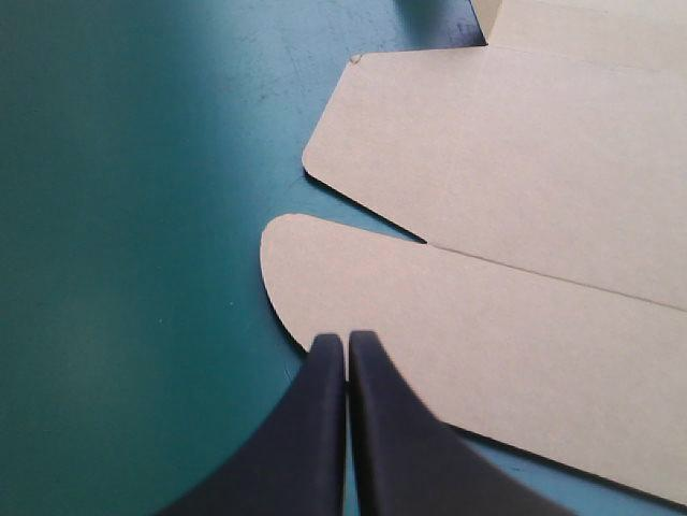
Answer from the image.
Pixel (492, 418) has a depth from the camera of 25.4 cm.
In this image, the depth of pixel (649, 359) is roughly 27.0 cm.
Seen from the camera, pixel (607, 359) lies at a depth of 27.1 cm.
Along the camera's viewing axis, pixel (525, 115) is 37.7 cm out.
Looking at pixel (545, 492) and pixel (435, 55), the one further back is pixel (435, 55).
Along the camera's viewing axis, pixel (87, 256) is 31.2 cm out.
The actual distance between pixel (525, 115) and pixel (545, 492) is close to 24.5 cm.
